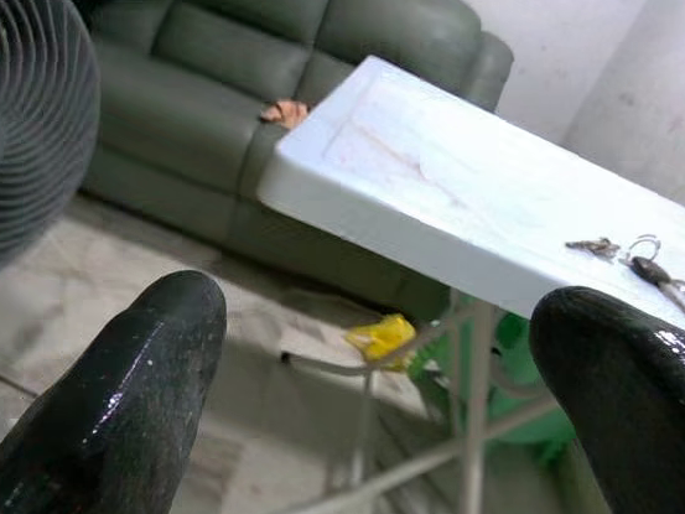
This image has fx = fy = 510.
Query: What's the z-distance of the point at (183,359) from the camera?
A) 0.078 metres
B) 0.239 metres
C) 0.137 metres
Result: A)
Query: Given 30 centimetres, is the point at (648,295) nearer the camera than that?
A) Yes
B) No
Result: B)
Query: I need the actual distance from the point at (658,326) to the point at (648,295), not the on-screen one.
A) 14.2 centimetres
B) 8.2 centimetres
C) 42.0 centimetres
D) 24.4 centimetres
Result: C)
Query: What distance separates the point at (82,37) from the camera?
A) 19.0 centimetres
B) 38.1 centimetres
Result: B)
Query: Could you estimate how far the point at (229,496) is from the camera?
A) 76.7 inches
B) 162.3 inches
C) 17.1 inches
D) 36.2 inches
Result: D)
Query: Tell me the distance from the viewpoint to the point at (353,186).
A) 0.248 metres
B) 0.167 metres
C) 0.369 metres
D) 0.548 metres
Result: C)
